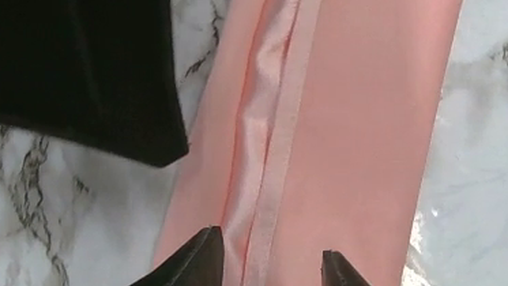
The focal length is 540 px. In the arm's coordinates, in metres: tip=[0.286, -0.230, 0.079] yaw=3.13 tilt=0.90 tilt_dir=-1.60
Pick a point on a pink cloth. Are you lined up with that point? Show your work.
Pink cloth: at (309, 139)
Going straight down, the gripper lands at: (268, 251)
Error right in the image ≈ 0.016 m
Error up in the image ≈ 0.041 m
Image right, in the arm's axes = (cos(yaw), sin(yaw)) = (cos(3.13), sin(3.13)) = (-1.000, 0.012)
Image up, in the arm's axes = (-sin(yaw), cos(yaw)) = (-0.012, -1.000)
Move = error right × image right + error up × image up = 0.016 × (-1.000, 0.012) + 0.041 × (-0.012, -1.000) = (-0.016, -0.041) m
Target = tip + move = (0.286, -0.230) + (-0.016, -0.041) = (0.270, -0.271) m
Length of the move = √((-0.016)² + (-0.041)²) = 0.044 m
Lined up (within 0.02 m)? 0.044 ≥ 0.02, so no
